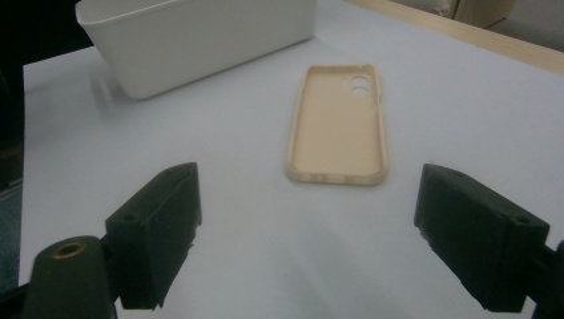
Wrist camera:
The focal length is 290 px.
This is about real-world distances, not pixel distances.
The straight-line distance between the spot at (435, 290) and the spot at (213, 267) is 13.9 cm.
The z-distance from the camera to the spot at (435, 290) is 17.0 cm.
Measured in 3D, the distance from the spot at (125, 15) to the spot at (257, 201) is 22.1 cm.
Between the spot at (257, 201) and the spot at (125, 15), the one that comes first in depth is the spot at (257, 201).
Measured from the camera, the closer of the spot at (276, 186) and the spot at (216, 116) is the spot at (276, 186).
